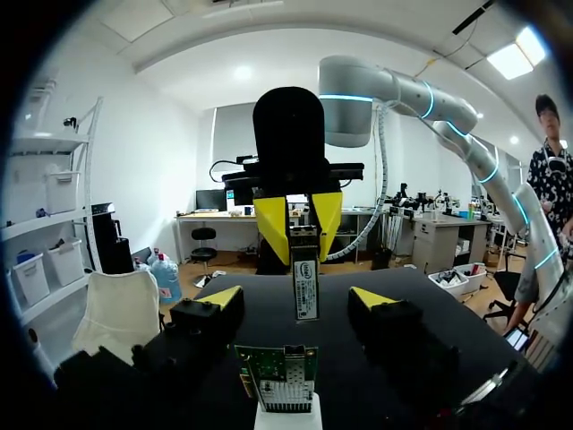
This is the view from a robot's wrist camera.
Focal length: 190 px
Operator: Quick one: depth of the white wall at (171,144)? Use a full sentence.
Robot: The depth of the white wall at (171,144) is 2.15 metres.
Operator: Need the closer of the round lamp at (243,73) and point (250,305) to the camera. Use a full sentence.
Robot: When the round lamp at (243,73) and point (250,305) are compared by distance to the camera, the closer is point (250,305).
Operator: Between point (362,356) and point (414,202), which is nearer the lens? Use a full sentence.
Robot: Weighing point (414,202) against point (362,356) for camera distance, the nearer is point (362,356).
